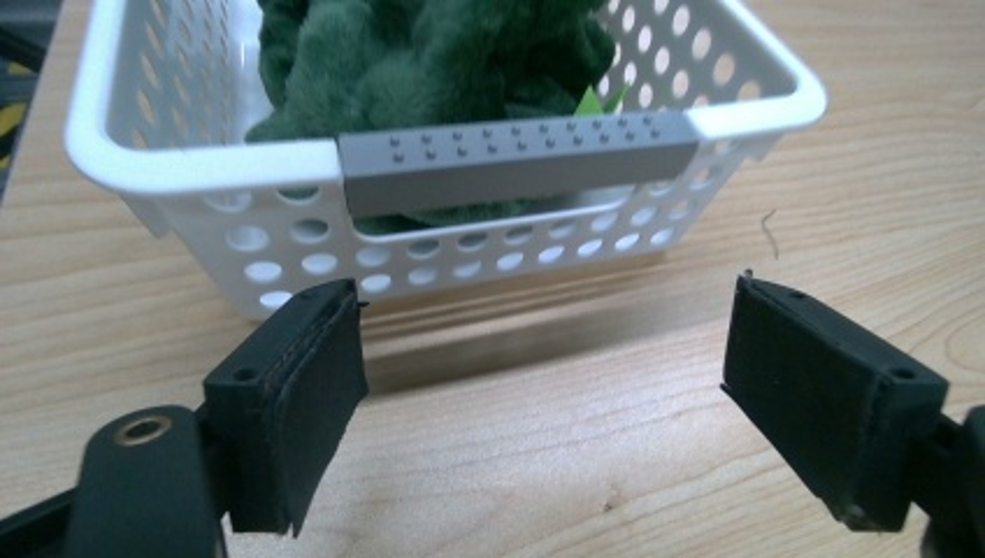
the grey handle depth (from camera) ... 10.4 centimetres
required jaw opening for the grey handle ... 1.6 centimetres
